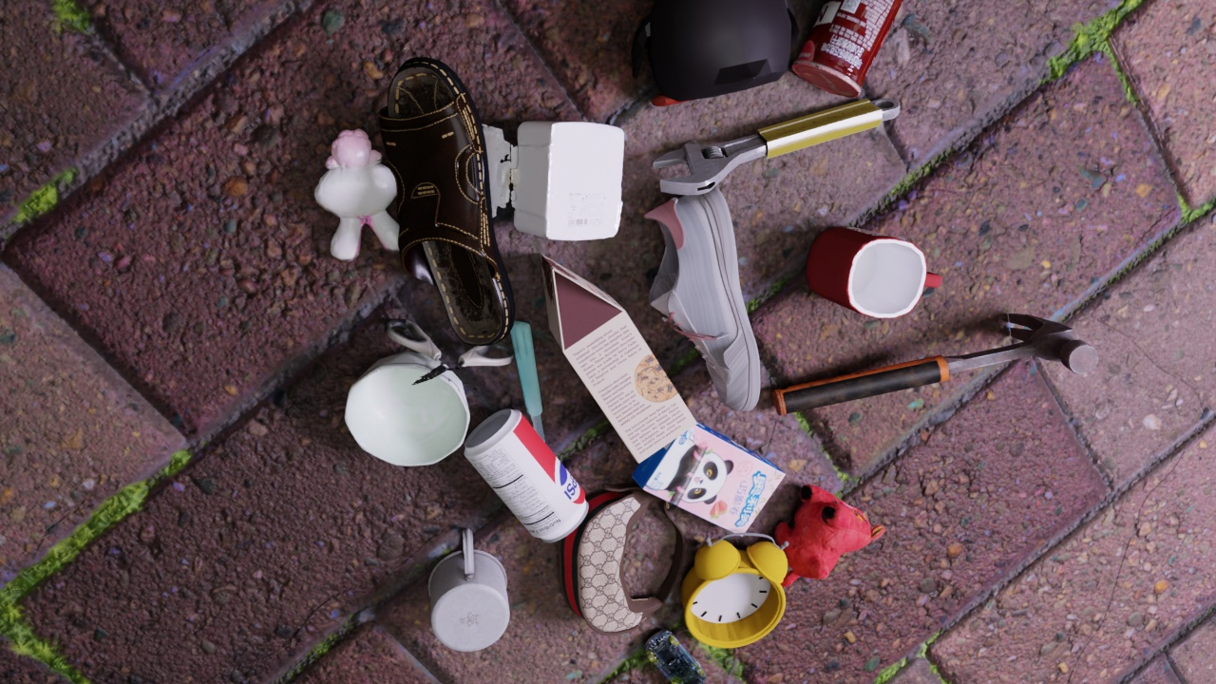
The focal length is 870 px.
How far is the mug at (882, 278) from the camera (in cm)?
89.4
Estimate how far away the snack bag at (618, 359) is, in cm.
85.8
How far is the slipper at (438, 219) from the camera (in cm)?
77.8
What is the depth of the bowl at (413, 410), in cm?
84.6
